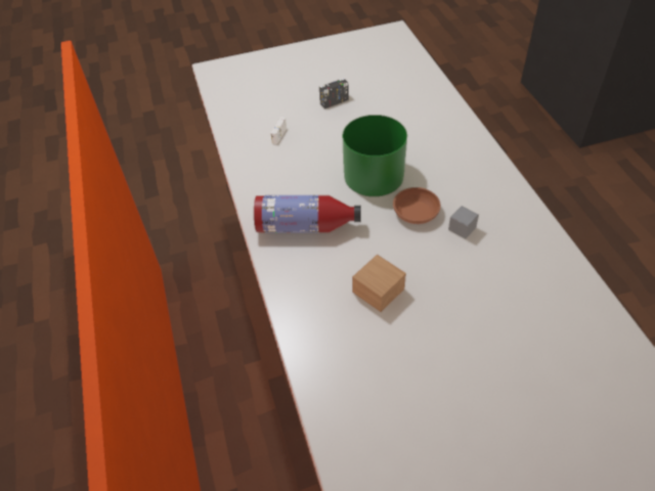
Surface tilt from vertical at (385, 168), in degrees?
0
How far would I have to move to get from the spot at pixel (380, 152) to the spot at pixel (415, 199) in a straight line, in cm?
14
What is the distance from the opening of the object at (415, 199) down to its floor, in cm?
2
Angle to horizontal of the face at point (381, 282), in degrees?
0
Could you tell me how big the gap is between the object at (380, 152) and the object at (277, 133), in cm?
16
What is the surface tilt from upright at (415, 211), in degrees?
90
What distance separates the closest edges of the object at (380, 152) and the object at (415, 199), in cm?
2
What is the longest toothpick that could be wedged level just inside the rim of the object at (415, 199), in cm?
8
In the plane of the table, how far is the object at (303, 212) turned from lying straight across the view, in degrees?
2
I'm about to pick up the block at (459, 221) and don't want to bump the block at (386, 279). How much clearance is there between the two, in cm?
15
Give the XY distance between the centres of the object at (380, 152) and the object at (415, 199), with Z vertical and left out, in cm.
12
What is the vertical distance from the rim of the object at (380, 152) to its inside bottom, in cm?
10
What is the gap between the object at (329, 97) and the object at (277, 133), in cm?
10
